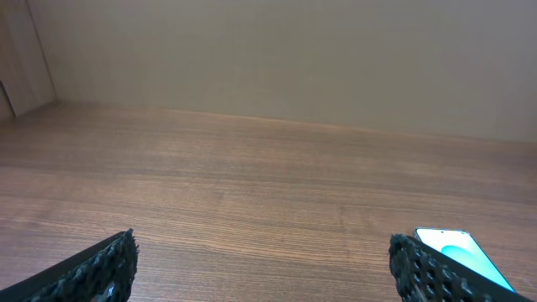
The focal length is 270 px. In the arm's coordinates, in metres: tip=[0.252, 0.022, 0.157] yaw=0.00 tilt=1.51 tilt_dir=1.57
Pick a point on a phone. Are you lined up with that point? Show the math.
Phone: pixel (454, 242)
Where the gripper would land if lowered vertically: below the image
Gap right in the image: about 0.237 m
Gap up in the image: about 0.163 m
Image right, in the arm's axes = (cos(yaw), sin(yaw)) = (cos(0.00), sin(0.00)) = (1.000, 0.000)
Image up, in the arm's axes = (-sin(yaw), cos(yaw)) = (0.000, 1.000)
Move = gap right * image right + gap up * image up = 0.237 * (1.000, 0.000) + 0.163 * (0.000, 1.000) = (0.237, 0.163) m
Goal = tip + move = (0.252, 0.022) + (0.237, 0.163) = (0.489, 0.185) m
Length of the move = sqrt(0.237^2 + 0.163^2) = 0.288 m
Lined up (within 0.02 m)? 0.288 >= 0.02, so no
